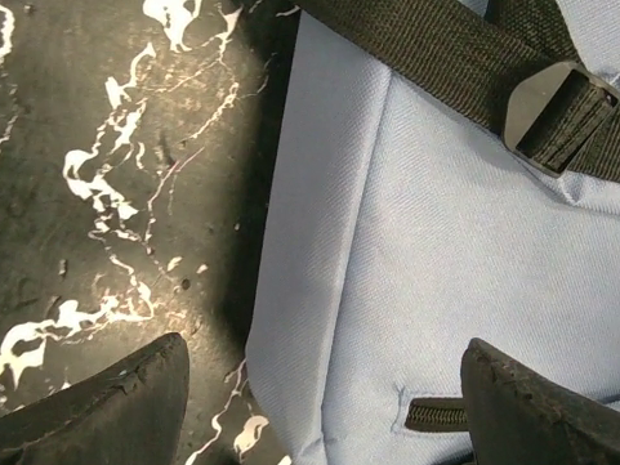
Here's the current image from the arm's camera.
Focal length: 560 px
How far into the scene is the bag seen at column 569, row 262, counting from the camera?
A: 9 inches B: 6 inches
A

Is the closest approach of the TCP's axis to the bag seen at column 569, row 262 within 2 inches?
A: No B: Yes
A

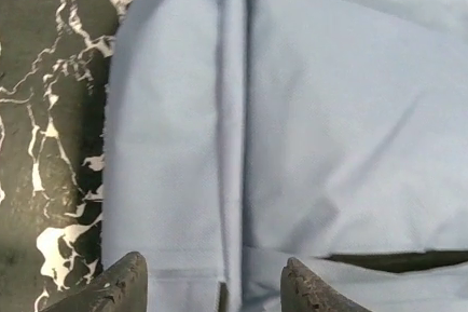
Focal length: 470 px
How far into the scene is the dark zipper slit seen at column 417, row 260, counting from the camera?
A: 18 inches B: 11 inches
B

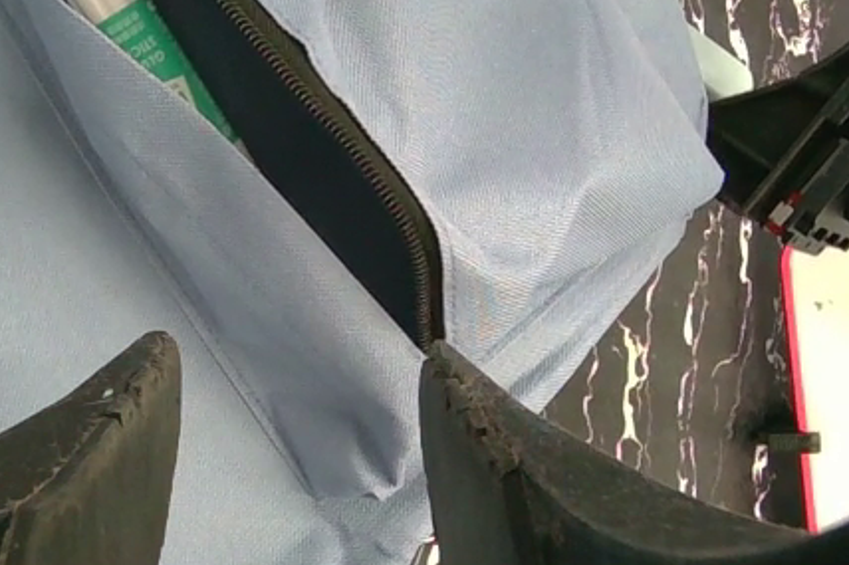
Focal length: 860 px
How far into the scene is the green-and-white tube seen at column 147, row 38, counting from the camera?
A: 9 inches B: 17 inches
A

